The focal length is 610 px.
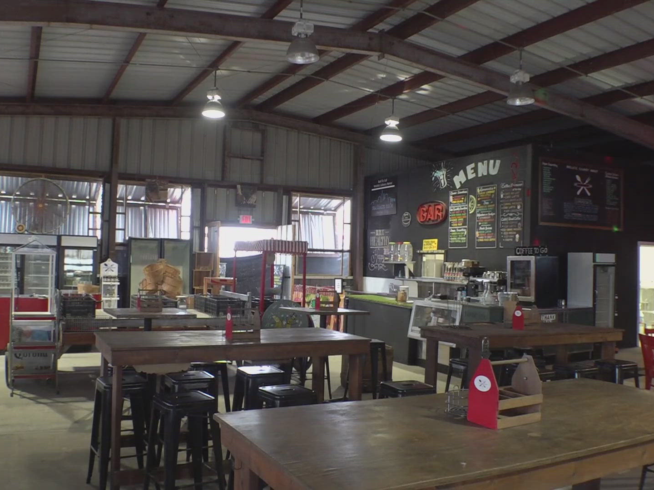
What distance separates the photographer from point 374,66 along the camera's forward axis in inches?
353

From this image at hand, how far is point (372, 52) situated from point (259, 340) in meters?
4.72

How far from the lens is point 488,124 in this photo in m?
11.4

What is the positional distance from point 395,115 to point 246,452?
9.83m

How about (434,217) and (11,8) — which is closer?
(11,8)

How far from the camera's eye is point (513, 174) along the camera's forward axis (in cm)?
926

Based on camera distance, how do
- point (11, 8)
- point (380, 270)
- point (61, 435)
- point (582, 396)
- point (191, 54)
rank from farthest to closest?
point (380, 270) → point (191, 54) → point (11, 8) → point (61, 435) → point (582, 396)

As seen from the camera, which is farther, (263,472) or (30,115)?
(30,115)

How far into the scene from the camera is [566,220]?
9362mm

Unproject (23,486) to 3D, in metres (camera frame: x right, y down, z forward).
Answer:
(-1.90, 1.52, 3.77)

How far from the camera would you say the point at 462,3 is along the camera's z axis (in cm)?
666

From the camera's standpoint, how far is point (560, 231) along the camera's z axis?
9329mm

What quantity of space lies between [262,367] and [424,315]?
4.14 metres

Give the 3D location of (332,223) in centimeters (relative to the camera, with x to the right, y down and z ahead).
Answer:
(12, -46, 1311)

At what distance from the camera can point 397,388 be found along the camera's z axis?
392 cm

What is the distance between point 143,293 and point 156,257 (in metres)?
2.21

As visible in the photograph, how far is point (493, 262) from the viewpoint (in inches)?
378

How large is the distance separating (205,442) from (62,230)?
26.3 feet

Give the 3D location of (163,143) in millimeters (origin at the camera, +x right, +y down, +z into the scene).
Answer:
(-3063, -1913, 11308)

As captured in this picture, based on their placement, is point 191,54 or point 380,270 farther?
point 380,270

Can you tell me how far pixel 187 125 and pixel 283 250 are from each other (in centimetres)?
412

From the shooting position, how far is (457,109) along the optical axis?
1037 cm

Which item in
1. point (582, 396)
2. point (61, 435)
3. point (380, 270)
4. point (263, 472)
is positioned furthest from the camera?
point (380, 270)
